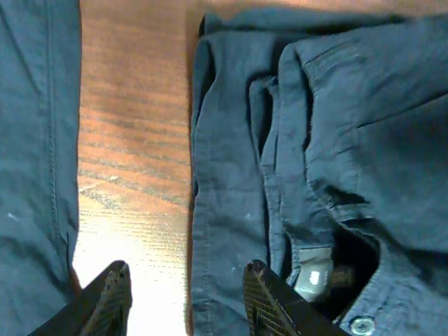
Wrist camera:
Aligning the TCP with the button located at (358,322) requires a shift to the right.
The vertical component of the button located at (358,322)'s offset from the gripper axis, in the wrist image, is 10.4 cm down.
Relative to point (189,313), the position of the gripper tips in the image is higher.
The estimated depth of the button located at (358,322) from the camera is 19.6 cm.
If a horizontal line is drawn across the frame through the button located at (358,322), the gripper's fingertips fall above it.
